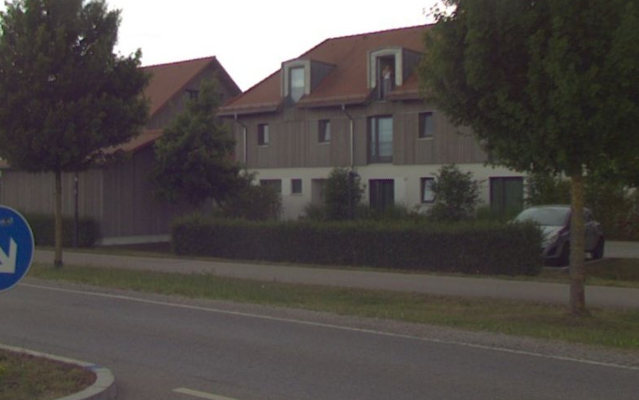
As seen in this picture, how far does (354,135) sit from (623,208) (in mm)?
12927

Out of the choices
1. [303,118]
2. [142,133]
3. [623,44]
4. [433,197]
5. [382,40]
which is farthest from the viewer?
[382,40]

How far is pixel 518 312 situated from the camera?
548 inches

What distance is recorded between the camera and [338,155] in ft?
131

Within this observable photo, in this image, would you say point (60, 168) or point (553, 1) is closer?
point (553, 1)

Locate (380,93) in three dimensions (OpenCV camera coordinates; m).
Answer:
(2.72, -4.88, 39.28)

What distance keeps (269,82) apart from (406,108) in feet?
31.5

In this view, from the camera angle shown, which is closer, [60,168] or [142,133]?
[60,168]

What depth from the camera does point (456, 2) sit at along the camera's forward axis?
1247cm

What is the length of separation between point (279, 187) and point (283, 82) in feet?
17.2

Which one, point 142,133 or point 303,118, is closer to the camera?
point 142,133

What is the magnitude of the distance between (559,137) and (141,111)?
35.9ft

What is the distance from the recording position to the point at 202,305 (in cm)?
1203

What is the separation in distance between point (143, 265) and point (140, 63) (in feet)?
21.4

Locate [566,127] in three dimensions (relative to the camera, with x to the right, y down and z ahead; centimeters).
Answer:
(309, -90, 1117)

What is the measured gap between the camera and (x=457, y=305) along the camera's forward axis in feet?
48.0

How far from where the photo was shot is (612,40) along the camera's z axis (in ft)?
36.7

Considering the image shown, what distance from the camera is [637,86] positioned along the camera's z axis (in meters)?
11.0

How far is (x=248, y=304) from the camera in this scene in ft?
40.6

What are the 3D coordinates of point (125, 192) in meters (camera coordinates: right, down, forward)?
(-6.94, -0.24, 28.64)

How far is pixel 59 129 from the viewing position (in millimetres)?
17238

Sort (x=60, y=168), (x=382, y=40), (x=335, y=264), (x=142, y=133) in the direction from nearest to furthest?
(x=60, y=168), (x=142, y=133), (x=335, y=264), (x=382, y=40)

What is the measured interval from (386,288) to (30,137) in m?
8.21
